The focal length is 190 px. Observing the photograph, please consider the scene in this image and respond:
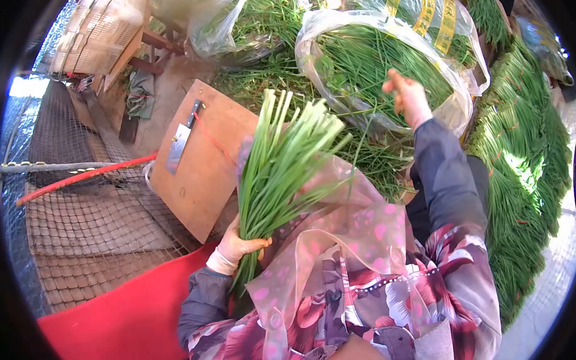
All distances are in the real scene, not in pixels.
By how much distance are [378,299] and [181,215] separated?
0.654 meters

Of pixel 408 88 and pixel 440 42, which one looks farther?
pixel 440 42

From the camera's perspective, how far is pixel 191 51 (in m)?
0.569

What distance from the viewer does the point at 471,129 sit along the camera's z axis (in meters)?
0.548

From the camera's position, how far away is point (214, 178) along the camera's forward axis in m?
0.557

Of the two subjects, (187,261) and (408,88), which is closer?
(408,88)

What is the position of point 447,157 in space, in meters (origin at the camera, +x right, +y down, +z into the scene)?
(0.246, -0.034, 0.223)

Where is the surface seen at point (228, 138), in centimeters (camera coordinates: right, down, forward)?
(-17.2, -12.0, 53.6)

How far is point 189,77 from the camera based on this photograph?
2.867ft

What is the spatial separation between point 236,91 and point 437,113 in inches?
28.37

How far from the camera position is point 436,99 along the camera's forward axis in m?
0.473

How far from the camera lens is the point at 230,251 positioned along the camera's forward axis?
1.041ft

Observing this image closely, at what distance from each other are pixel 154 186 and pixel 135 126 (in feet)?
2.592

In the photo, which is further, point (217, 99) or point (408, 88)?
point (217, 99)

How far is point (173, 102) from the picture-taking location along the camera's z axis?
916 mm

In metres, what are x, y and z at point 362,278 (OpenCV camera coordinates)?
(0.088, 0.119, 0.198)

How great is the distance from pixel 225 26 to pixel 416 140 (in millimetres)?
608

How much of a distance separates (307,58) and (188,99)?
0.413 metres

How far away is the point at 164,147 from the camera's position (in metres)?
0.609

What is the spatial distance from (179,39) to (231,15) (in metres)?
0.893

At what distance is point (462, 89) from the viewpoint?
0.372 m
